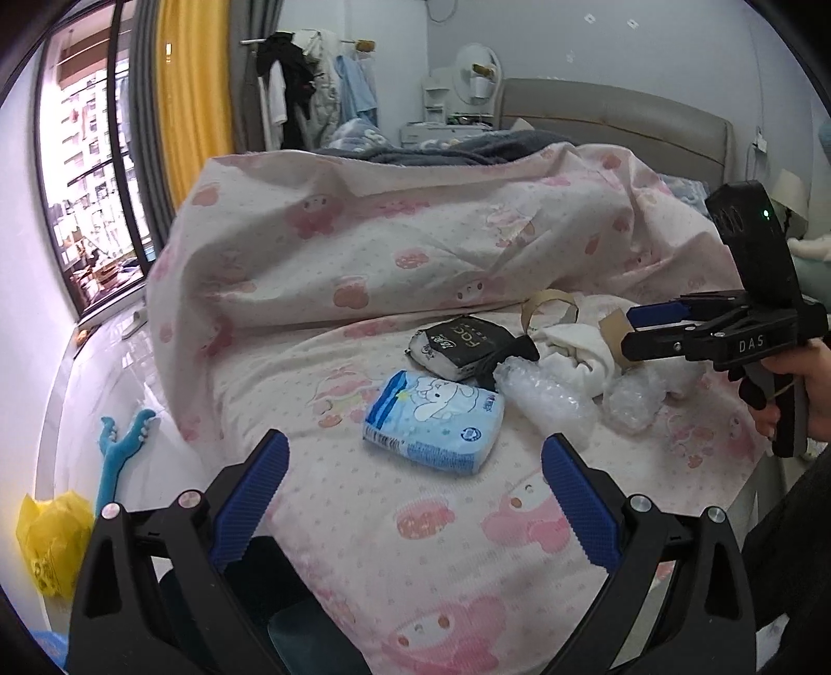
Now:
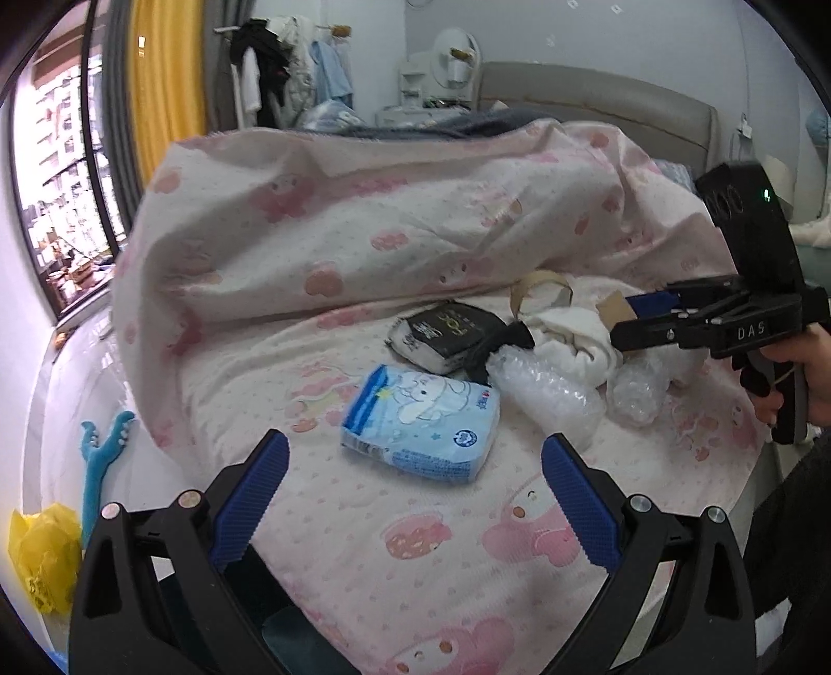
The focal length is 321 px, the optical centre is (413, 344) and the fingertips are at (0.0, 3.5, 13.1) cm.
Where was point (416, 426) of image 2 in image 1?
[429, 423]
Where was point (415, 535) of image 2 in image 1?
[423, 518]
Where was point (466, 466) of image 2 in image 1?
[470, 458]
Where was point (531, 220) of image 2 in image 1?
[543, 241]
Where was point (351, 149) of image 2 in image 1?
[378, 172]
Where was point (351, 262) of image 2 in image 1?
[376, 279]
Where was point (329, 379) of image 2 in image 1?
[353, 382]
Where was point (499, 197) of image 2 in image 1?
[513, 219]
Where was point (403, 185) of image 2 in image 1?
[425, 207]
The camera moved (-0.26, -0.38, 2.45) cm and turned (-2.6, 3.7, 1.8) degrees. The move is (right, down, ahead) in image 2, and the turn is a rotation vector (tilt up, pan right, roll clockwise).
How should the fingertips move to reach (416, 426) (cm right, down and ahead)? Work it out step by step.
Same point in image 1: (429, 423)
Lens distortion: small
Corrected for the turn = (429, 423) rotated by (2.6, -3.7, -1.8) degrees = (410, 407)
Parallax in y = 407 - 426 = -19 px
Pixels from centre = 407 - 344 = 63 px
Depth = (focal length * move down - pixels from centre * move ahead) / parallax = (321 * (-0.38) - 63 * 2.45) / (-19) = (-121.98 - 154.35) / (-19) = -276.33 / (-19) = 14.5 cm
Right of the camera = (x - centre x) * depth / focal length = (416 - 413) * 14.5 / 321 = 0.1 cm
Down from the camera = (y - centre y) * depth / focal length = (426 - 344) * 14.5 / 321 = 3.7 cm
Offset = (right, down, depth) - fingertips = (0.1, 3.7, 14.5) - (0.0, 3.5, 13.1) = (0.1, 0.2, 1.4) cm
Would closing now pinch that exact spot? maybe
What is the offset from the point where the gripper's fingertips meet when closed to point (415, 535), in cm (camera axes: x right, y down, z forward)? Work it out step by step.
Same point in image 1: (423, 518)
Lens distortion: too large to triangulate
Depth: about 12.4 cm
Right of the camera: about 0.1 cm
Down from the camera: about 8.5 cm
Offset = (right, down, depth) - fingertips = (0.1, 8.5, 12.4) - (0.0, 3.5, 13.1) = (0.1, 5.0, -0.7) cm
Would closing now pinch that exact spot? no
